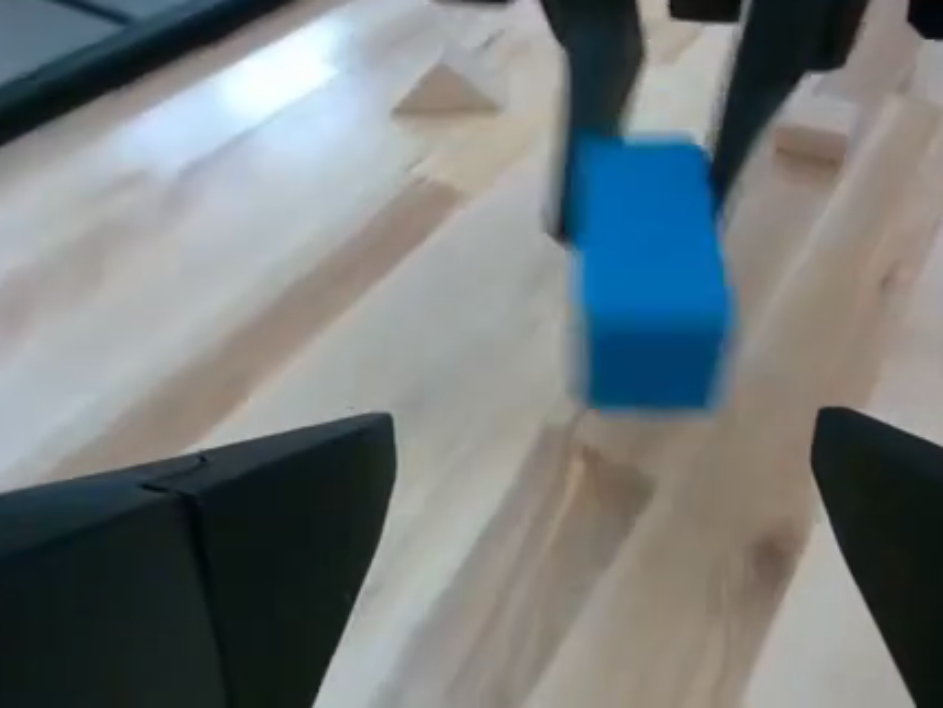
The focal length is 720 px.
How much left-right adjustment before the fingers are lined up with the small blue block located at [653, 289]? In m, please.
right 0.011 m
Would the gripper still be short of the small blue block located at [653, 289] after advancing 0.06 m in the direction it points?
nope
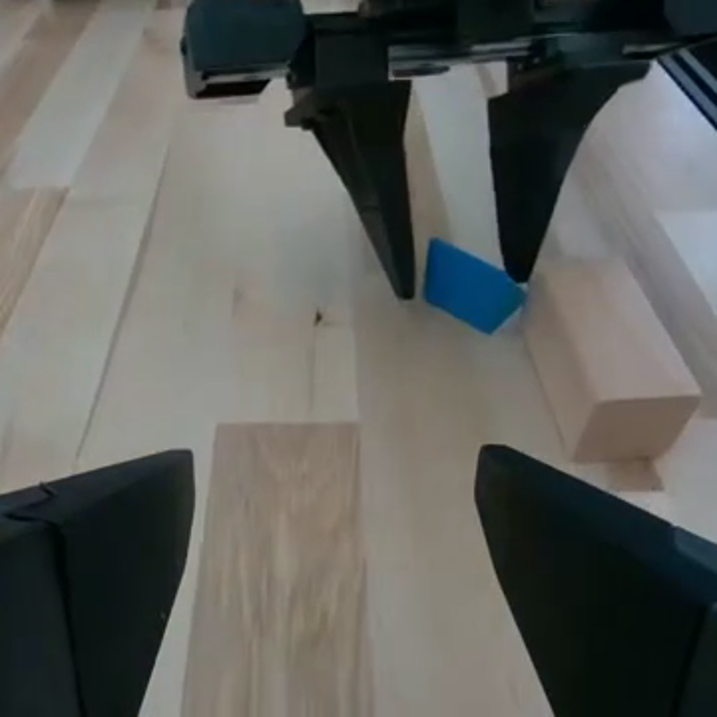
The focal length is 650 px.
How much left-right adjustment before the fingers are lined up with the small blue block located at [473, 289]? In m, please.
right 0.061 m
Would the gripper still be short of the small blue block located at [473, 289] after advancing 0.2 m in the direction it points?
nope
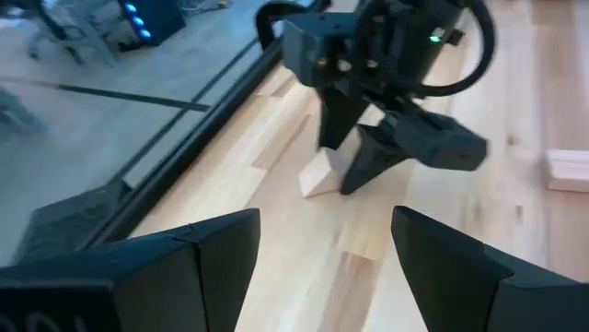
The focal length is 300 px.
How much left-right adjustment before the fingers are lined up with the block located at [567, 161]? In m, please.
right 0.193 m
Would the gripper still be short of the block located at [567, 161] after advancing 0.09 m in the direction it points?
yep
